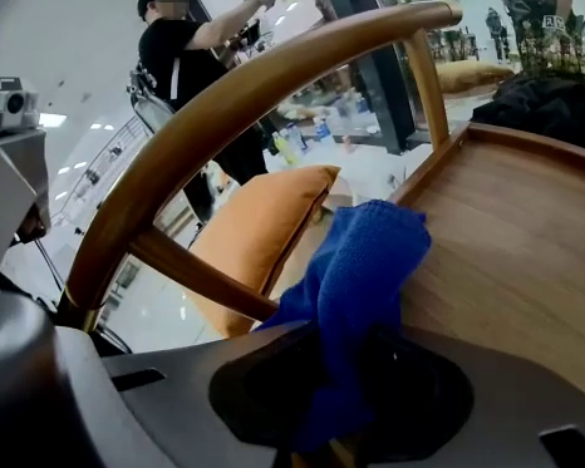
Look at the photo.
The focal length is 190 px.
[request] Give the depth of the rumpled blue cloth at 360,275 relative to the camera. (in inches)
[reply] Approx. 3.2in
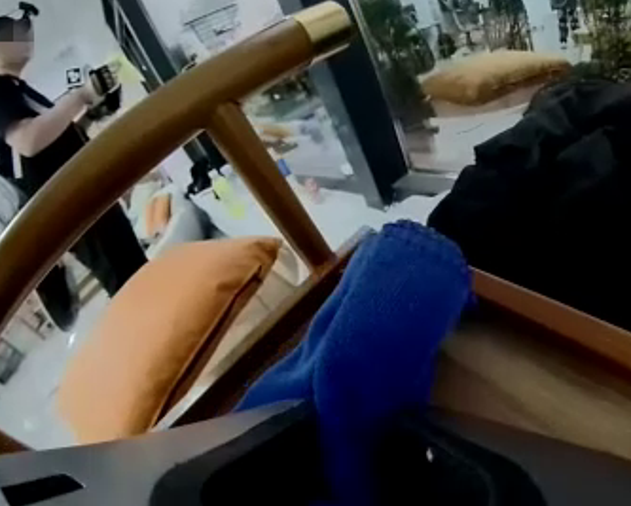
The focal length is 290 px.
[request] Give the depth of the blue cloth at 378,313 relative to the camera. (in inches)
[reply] Approx. 3.5in
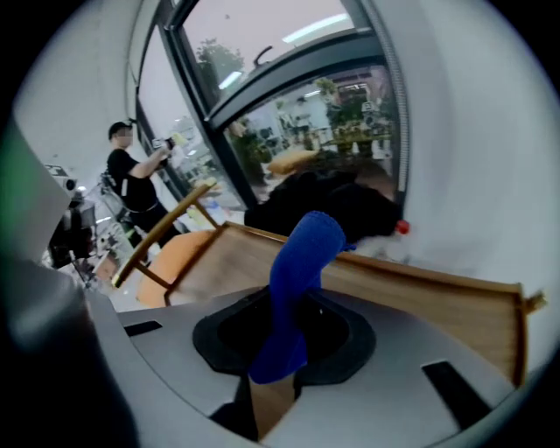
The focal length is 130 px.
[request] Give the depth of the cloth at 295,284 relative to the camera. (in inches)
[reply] Approx. 3.3in
